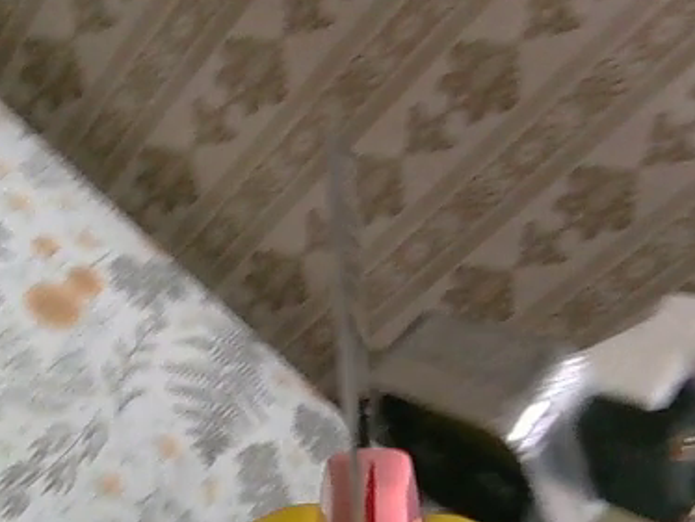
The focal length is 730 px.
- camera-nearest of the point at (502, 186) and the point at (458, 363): point at (458, 363)
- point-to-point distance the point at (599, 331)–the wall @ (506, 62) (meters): 0.255
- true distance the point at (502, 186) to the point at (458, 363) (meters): 0.500
